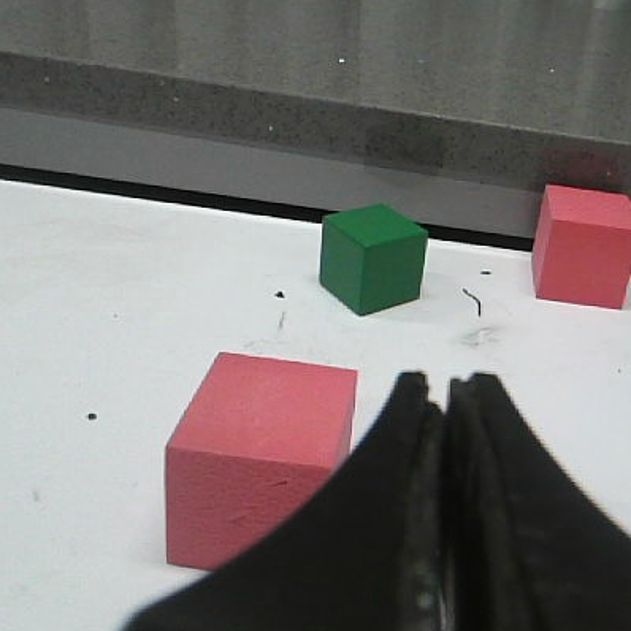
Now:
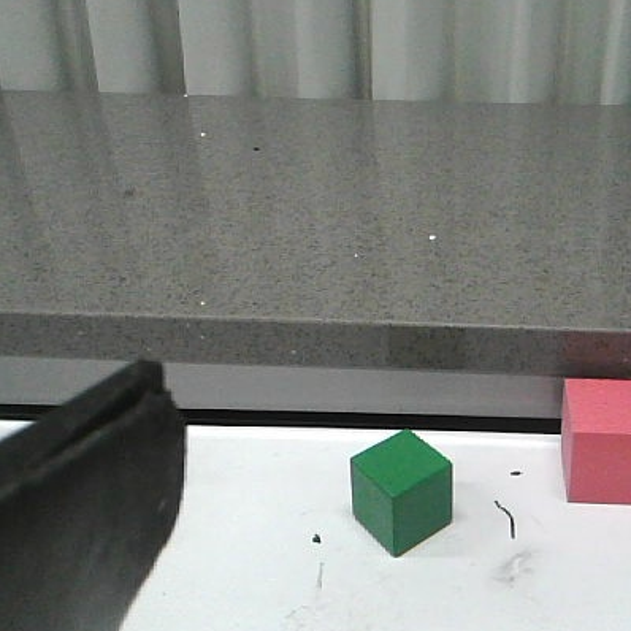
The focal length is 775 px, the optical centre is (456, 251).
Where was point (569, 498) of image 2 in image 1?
[538, 295]
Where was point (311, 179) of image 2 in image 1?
[297, 9]
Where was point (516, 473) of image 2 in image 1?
[486, 272]
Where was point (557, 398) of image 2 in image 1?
[534, 214]
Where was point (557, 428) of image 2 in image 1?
[530, 245]
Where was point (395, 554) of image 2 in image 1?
[360, 313]
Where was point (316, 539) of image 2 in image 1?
[279, 295]
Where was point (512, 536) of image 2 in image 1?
[479, 315]
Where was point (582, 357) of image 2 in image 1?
[566, 166]
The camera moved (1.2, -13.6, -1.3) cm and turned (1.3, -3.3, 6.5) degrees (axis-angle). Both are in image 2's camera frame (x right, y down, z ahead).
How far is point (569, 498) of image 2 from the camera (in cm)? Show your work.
In image 1: (538, 295)
Lens distortion: small
Without the rotation = (538, 295) rotated by (-1.3, 3.3, -6.5) degrees = (589, 301)
Parallax in y = 301 − 498 = -197 px
Pixels from centre = 301 − 251 = 50 px
Depth = (focal length × move down − pixels from centre × move ahead) ÷ parallax = (775 × (-13.6) − 50 × (-1.3)) ÷ (-197) = (-10540 − (-65)) ÷ (-197) = -10475 ÷ (-197) = 53.2 cm
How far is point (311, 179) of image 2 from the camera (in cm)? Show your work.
In image 1: (297, 9)
Lens distortion: small
Without the rotation = (297, 9) rotated by (-1.3, 3.3, -6.5) degrees = (319, 47)
Parallax in y = 47 − 179 = -132 px
Pixels from centre = 47 − 251 = -204 px
Depth = (focal length × move down − pixels from centre × move ahead) ÷ parallax = (775 × (-13.6) − (-204) × (-1.3)) ÷ (-132) = (-10540 − 265.2) ÷ (-132) = -10805.2 ÷ (-132) = 81.9 cm
